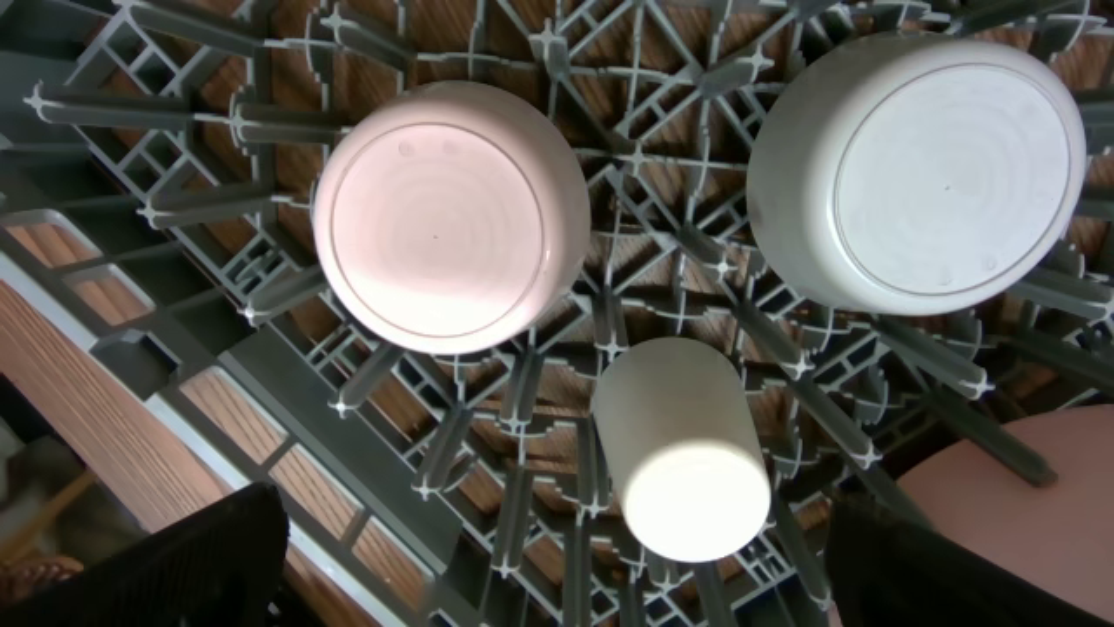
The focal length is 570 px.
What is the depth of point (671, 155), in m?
0.277
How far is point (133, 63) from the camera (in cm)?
27.3
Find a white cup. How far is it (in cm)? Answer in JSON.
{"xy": [674, 425], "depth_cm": 21.6}
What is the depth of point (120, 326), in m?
0.238
